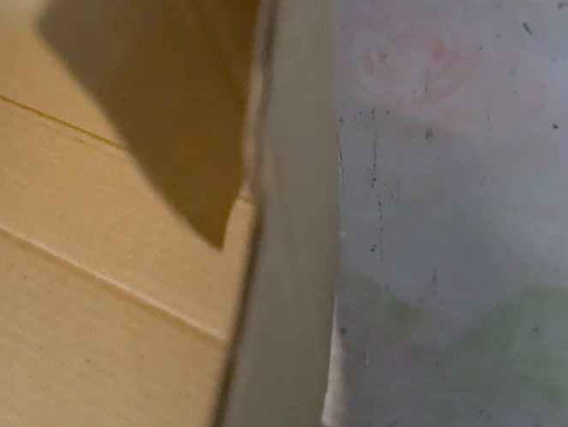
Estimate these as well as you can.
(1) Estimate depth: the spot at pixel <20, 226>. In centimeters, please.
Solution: 18.9 cm, roughly.
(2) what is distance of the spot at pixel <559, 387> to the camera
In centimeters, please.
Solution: Looks like 16.9 cm.
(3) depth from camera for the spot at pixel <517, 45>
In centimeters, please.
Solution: 19.6 cm.
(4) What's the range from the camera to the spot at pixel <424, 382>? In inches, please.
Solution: It's roughly 6.8 in from the lens.
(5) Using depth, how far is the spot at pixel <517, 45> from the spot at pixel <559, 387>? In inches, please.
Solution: About 4.0 in, straight-line.
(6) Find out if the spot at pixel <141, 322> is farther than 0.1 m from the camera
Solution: Yes
